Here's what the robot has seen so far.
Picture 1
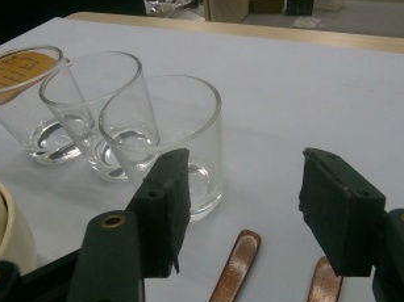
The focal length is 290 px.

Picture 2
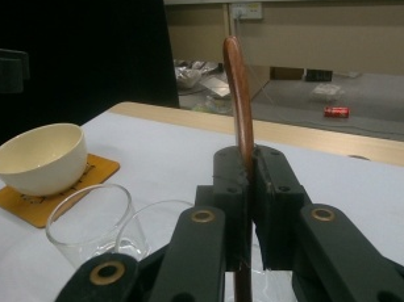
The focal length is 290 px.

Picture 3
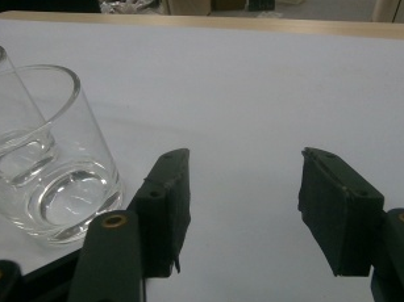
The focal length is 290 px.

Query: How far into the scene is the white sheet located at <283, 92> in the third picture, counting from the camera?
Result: Somewhere near 260 millimeters.
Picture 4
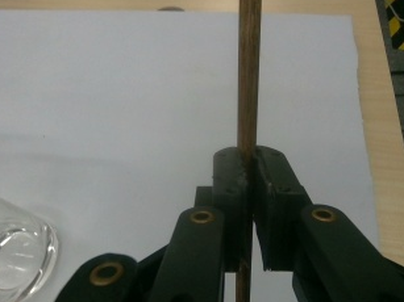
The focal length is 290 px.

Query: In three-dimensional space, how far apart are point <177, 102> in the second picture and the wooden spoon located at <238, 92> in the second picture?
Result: I get 1625 millimeters.
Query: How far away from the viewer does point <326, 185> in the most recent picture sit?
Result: The camera is 216 millimeters from point <326, 185> in the most recent picture.
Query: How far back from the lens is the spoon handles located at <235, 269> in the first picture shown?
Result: Around 178 millimeters.
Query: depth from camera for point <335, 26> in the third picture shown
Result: About 384 millimeters from the camera.
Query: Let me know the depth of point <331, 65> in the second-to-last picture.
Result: 281 millimeters, roughly.
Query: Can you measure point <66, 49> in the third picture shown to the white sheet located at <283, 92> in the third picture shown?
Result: About 294 millimeters, straight-line.
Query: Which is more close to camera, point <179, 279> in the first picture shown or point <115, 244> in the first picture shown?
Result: Point <115, 244> in the first picture shown sits closer.
